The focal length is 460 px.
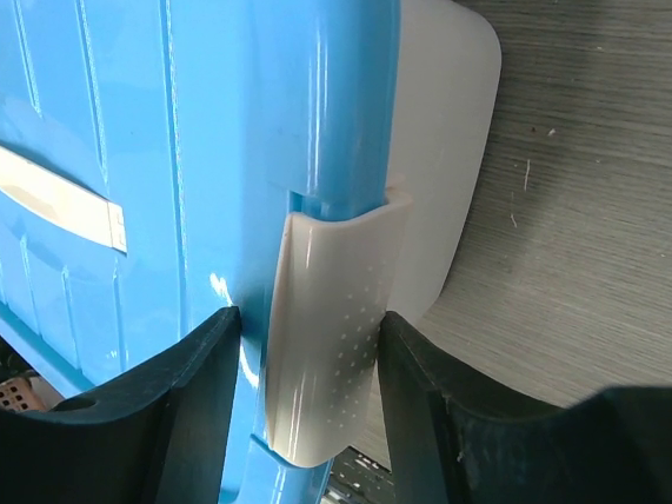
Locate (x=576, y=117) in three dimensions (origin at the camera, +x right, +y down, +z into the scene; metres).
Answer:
(0.119, -0.067, 0.234)

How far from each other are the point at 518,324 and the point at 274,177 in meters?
0.220

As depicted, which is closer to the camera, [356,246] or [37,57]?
[356,246]

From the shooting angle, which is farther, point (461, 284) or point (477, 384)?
point (461, 284)

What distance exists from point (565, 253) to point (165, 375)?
23.2cm

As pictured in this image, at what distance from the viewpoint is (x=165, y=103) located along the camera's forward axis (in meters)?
0.134

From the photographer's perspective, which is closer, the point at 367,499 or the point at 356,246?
the point at 356,246

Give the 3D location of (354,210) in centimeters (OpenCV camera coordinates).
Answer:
(0.4, -1.0, 11.2)

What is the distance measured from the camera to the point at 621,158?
22.9cm

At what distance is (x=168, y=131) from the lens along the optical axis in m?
0.137

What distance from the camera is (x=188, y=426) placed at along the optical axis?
86mm

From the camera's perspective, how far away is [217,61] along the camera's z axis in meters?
0.116

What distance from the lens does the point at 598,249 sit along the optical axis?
0.246m

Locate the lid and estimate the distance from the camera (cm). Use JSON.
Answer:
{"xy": [180, 130], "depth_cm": 13.4}

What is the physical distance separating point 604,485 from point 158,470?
2.35 inches

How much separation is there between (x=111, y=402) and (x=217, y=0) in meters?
0.093

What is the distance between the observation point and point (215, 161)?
0.419 feet

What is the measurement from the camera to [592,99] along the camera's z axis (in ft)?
0.748
